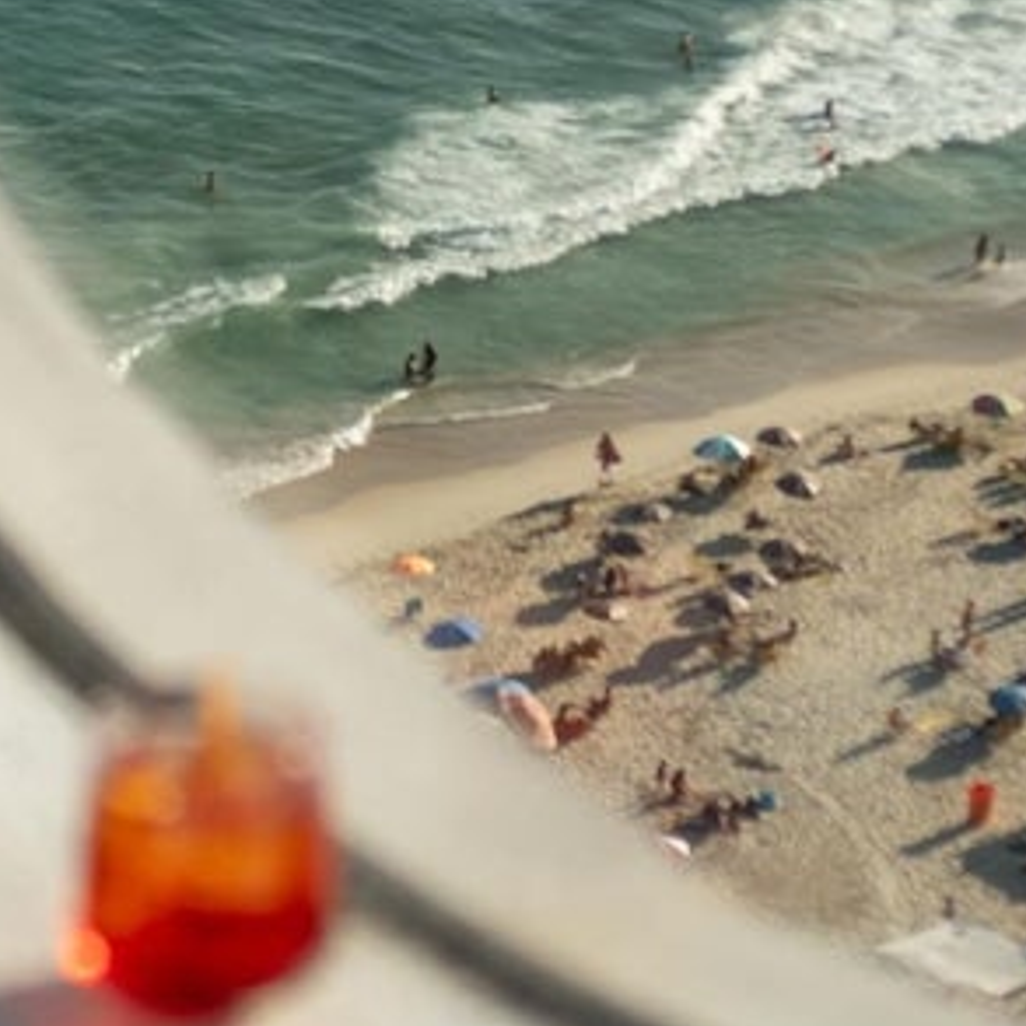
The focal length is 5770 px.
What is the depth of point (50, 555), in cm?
175.1
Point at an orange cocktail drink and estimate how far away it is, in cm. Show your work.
Pixel: (201, 856)
Edge pixels: (173, 1013), (232, 695)
Size in the image = sqrt((232 - 173)^2 + (1013 - 695)^2) = 323 px
Real size ≈ 9.5 cm
Distance = focal length * real size / size in the image = 5770 * 9.5 / 323 = 169.7 cm
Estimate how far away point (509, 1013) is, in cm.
171.1
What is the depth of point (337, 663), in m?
1.739
